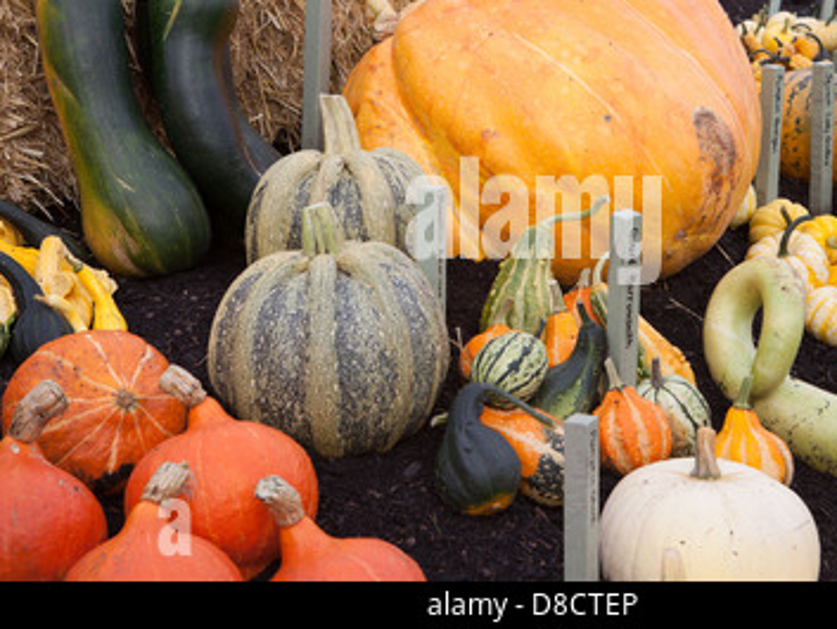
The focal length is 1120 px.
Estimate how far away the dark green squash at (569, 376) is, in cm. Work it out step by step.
Opposite edges: (601, 326), (555, 419)
True span ≈ 23.9 cm
Apparent span = √((601 − 555)² + (419 − 326)²) = 104 px
Distance = focal length × true span ÷ apparent span = 1120 × 23.9 ÷ 104 = 257.4 cm
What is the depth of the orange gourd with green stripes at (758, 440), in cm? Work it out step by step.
Opposite edges: (752, 375), (718, 457)
True span ≈ 20.1 cm
Apparent span = √((752 − 718)² + (457 − 375)²) = 89 px
Distance = focal length × true span ÷ apparent span = 1120 × 20.1 ÷ 89 = 252.9 cm
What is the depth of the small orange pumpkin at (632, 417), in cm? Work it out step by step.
Opposite edges: (607, 358), (627, 474)
True span ≈ 25.9 cm
Apparent span = √((627 − 607)² + (474 − 358)²) = 118 px
Distance = focal length × true span ÷ apparent span = 1120 × 25.9 ÷ 118 = 245.8 cm
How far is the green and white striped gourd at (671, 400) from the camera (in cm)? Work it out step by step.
Opposite edges: (651, 360), (695, 440)
True span ≈ 21.1 cm
Apparent span = √((695 − 651)² + (440 − 360)²) = 91 px
Distance = focal length × true span ÷ apparent span = 1120 × 21.1 ÷ 91 = 259.7 cm
